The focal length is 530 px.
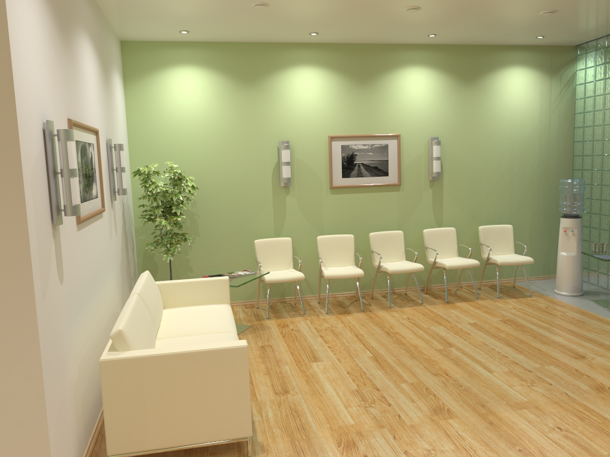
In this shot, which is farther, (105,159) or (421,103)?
(421,103)

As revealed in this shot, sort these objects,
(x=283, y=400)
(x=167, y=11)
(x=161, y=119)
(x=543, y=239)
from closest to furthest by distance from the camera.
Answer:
(x=283, y=400) < (x=167, y=11) < (x=161, y=119) < (x=543, y=239)

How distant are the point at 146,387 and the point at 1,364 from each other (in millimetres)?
836

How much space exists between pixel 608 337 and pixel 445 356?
176 centimetres

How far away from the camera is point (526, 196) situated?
299 inches

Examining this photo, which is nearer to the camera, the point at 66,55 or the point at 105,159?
the point at 66,55

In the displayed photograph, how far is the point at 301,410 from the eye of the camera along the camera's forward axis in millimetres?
3951

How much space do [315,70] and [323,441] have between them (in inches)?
188

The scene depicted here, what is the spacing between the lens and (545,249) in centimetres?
777

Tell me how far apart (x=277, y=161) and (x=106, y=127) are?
2.42 metres

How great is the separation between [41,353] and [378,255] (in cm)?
495

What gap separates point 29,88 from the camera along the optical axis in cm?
267

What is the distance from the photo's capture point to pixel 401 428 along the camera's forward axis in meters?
3.64

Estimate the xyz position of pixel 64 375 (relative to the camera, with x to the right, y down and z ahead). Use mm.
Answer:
(-1368, 837, 3000)

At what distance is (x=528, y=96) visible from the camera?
743cm

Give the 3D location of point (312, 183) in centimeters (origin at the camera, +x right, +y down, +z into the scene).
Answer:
(10, -59, 696)

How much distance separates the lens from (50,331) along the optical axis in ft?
9.18

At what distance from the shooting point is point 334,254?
6.88 m

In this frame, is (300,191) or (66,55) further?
(300,191)

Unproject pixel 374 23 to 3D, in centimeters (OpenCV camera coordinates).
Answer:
(77, -229, 588)

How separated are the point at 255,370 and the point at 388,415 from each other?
139 centimetres

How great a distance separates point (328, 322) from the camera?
6.07m

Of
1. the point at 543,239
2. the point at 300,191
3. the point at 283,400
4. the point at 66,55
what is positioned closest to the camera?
the point at 66,55
